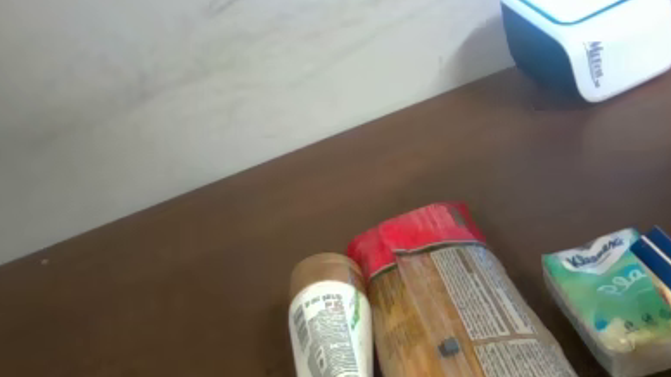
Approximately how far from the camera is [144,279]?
504 mm

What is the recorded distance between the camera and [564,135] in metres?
0.473

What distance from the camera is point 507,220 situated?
1.321ft

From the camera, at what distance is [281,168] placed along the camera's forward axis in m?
0.608

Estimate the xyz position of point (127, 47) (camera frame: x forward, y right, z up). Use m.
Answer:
(0.569, -0.216, 0.146)

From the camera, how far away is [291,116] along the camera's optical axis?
622 millimetres

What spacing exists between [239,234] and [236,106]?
16.3cm

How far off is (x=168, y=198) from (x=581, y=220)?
445mm

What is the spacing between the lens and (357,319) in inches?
11.73

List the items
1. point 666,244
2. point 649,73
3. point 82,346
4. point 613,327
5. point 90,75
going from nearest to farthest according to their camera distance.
1. point 666,244
2. point 613,327
3. point 82,346
4. point 649,73
5. point 90,75

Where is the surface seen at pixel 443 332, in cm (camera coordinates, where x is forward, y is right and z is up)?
(28.1, 5.2, -7.2)

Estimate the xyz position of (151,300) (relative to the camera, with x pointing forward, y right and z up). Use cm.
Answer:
(46.7, -16.0, -9.7)

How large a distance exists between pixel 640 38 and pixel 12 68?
0.583 m

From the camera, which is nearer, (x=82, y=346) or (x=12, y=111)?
(x=82, y=346)

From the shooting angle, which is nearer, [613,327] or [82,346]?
[613,327]

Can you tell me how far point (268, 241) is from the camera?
0.487 meters

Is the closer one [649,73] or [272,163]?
[649,73]

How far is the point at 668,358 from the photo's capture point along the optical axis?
0.844ft

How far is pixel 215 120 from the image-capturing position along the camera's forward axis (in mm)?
614

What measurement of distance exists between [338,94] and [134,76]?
8.57 inches

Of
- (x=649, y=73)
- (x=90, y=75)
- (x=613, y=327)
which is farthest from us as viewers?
(x=90, y=75)

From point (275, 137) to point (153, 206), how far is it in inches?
6.58

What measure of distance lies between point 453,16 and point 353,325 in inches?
15.84
